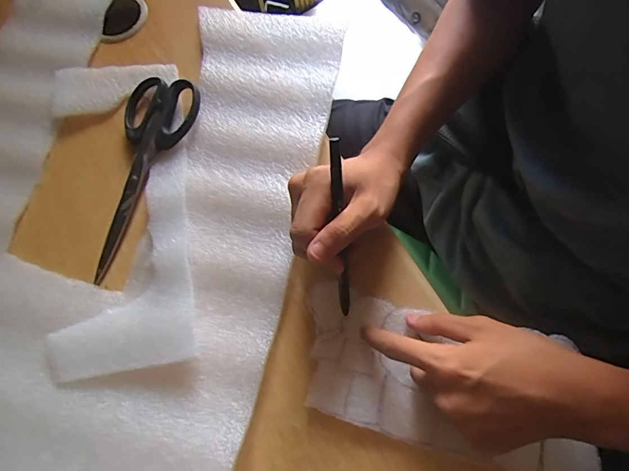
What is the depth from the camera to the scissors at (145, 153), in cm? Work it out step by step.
Edge pixels: (199, 96), (93, 282)
Real size across the view ≈ 19.7 cm
Size in pixels = √((199 - 93)² + (282 - 96)²) = 214 px
Focal length ≈ 400 px
Distance = focal length · real size / size in pixels = 400 · 19.7 / 214 = 36.8 cm
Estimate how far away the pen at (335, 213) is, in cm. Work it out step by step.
Edge pixels: (333, 136), (345, 316)
Real size across the view ≈ 13.4 cm
Size in pixels = √((345 - 333)² + (316 - 136)²) = 180 px
Distance = focal length · real size / size in pixels = 400 · 13.4 / 180 = 29.8 cm
